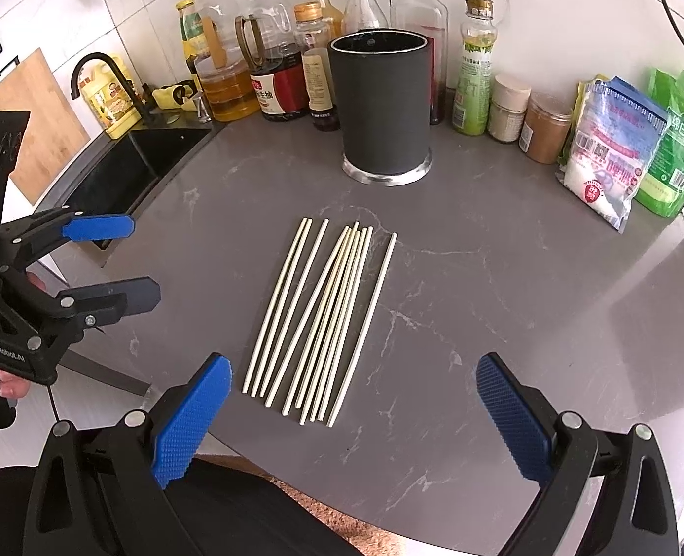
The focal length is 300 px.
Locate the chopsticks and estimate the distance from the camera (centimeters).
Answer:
[325, 311], 26.6 centimeters

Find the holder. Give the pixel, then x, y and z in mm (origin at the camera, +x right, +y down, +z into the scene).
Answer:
(379, 109), at (35, -163, 259)

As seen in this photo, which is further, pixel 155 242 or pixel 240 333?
pixel 155 242

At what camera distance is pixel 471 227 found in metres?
0.292

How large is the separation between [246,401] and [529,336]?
9.95 inches

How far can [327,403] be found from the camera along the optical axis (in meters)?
0.227

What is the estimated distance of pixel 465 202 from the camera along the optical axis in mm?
310

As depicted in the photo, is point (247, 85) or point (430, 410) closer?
point (430, 410)

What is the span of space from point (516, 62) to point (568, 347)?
0.366 meters

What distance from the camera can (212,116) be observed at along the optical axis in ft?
1.654

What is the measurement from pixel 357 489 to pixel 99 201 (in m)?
0.848

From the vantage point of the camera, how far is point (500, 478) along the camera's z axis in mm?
173

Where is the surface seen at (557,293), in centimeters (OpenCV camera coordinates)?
(20.9, 1.6, 24.0)

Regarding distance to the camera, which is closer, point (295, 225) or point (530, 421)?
point (530, 421)

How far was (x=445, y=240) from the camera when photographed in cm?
28.9

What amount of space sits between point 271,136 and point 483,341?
0.410 metres

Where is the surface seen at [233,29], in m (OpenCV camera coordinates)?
(-0.182, -0.405, 0.348)

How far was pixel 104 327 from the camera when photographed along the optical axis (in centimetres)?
29.8

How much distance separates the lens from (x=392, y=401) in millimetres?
221
